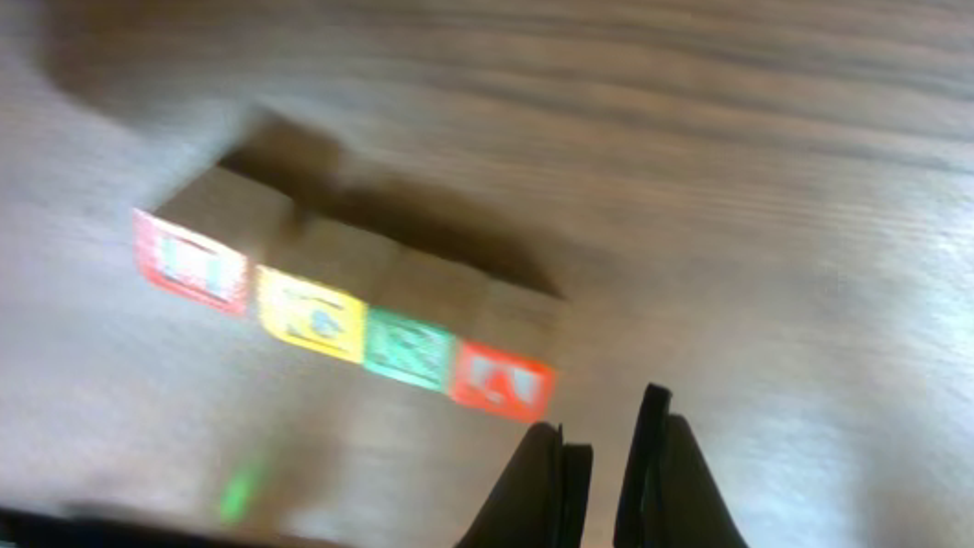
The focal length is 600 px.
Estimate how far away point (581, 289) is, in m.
0.200
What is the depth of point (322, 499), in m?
0.314
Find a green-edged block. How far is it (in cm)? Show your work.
Pixel: (408, 346)
Edges: (365, 337), (451, 363)
Apparent span = sqrt((451 - 365)**2 + (363 - 337)**2) = 90 px
True span ~ 2.8 cm
Depth = focal length * true span / apparent span = 600 * 2.8 / 90 = 18.7 cm
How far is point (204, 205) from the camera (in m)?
0.183
